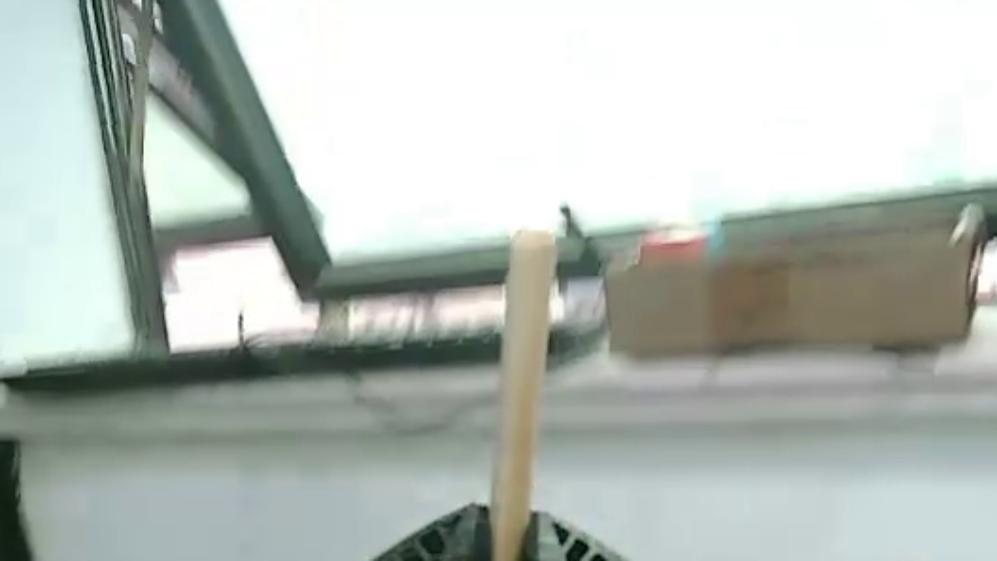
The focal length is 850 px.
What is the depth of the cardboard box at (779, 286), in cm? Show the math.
True size ≈ 17.9 cm
Edge pixels: (606, 297), (974, 274)
Apparent size = √((974 − 606)² + (297 − 274)²) = 369 px
Depth = focal length × true size ÷ apparent size = 850 × 17.9 ÷ 369 = 41.2 cm
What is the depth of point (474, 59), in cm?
79.6
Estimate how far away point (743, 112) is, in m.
0.724
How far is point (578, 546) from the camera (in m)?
0.123
